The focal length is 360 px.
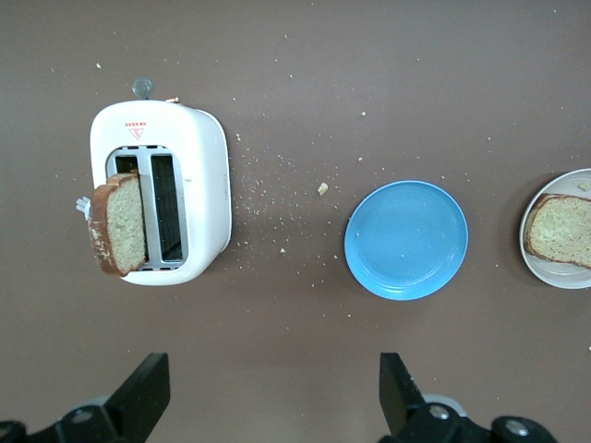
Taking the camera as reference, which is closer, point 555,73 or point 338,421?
point 555,73

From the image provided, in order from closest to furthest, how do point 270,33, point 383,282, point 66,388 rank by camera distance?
point 270,33 → point 383,282 → point 66,388

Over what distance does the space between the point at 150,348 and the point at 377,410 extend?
430 millimetres

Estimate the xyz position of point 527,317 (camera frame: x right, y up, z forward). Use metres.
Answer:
(0.403, -0.163, 0.623)

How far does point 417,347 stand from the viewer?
0.636 metres

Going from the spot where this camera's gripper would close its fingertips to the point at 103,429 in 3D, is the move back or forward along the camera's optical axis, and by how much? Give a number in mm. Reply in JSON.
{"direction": "back", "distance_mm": 68}

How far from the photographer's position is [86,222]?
23.22 inches

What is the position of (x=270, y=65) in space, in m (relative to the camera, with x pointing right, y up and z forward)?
(-0.043, 0.242, 0.540)

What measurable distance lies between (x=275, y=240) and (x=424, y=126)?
0.298 metres

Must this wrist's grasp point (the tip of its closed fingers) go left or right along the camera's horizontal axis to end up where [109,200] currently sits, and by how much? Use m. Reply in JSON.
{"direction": "left", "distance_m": 0.180}

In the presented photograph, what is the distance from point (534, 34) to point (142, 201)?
1.987 feet

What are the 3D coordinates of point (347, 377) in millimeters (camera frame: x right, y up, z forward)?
(89, -278, 649)

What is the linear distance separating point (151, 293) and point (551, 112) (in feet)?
2.347

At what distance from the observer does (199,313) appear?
2.046ft

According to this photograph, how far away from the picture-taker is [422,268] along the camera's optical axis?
23.58 inches

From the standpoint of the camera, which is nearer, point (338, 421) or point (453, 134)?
point (453, 134)

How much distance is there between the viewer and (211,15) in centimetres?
52.6

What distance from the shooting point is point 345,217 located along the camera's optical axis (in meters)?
0.588

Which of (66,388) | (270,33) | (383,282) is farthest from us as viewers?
(66,388)

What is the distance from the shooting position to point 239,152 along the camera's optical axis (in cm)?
56.7

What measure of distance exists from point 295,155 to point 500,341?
486 mm

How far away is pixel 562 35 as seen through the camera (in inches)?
20.89

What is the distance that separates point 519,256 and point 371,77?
0.386m

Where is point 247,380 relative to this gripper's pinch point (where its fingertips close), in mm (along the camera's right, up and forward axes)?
(-82, -222, 487)

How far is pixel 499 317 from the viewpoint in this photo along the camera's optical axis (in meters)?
0.623

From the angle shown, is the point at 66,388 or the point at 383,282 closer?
the point at 383,282

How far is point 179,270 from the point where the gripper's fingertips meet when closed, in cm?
30.1
